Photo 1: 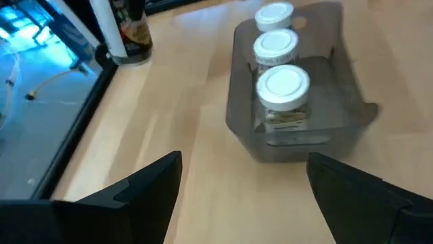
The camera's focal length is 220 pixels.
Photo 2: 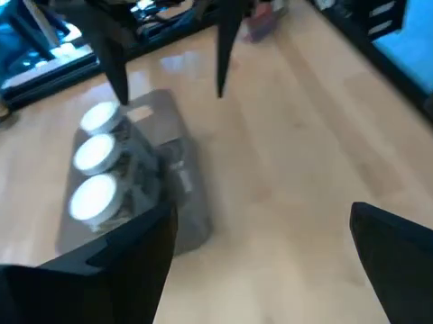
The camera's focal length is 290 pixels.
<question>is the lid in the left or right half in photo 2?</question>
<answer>left</answer>
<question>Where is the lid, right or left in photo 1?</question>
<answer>right</answer>
